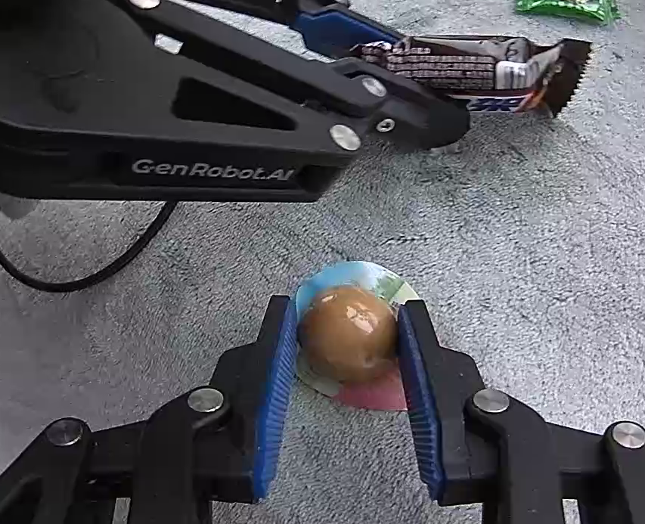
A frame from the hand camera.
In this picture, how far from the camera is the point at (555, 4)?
about 6.1 in
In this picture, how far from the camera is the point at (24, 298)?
about 6.9 in
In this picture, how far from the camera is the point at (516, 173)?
about 5.5 in
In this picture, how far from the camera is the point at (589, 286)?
about 4.8 in
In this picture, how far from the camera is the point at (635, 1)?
about 5.9 in
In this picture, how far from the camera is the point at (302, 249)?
about 5.9 in
